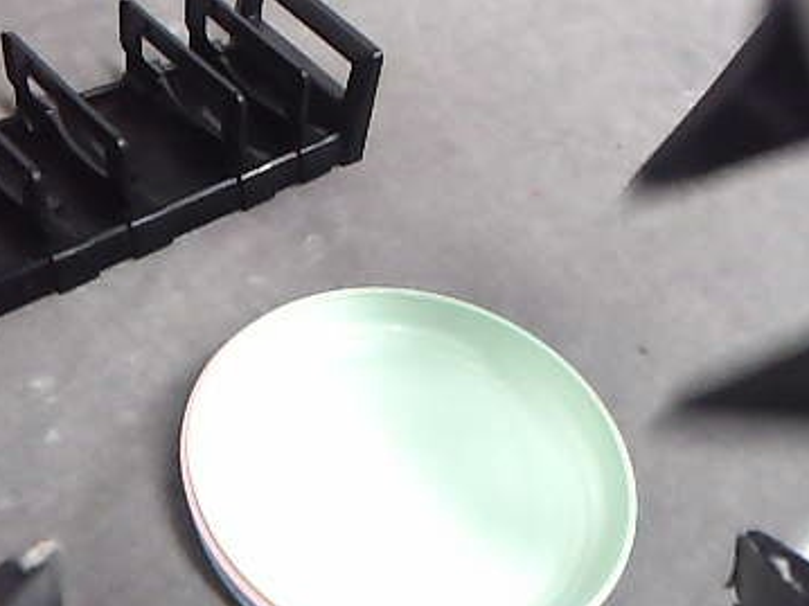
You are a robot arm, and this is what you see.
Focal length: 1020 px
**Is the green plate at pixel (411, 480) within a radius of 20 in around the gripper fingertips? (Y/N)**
Y

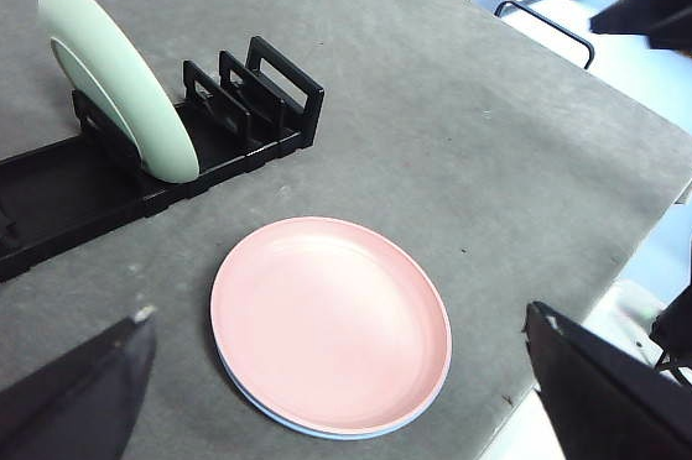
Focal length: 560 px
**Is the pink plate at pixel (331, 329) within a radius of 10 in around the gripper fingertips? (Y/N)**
N

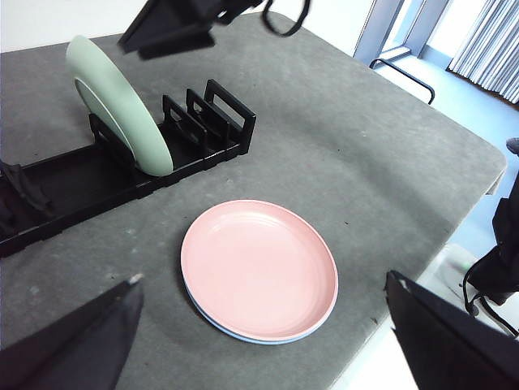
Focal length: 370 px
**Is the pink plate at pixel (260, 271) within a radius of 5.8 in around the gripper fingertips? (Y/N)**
N

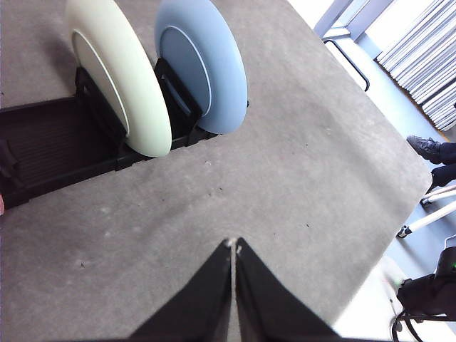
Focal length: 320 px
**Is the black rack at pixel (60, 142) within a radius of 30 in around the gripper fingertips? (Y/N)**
Y

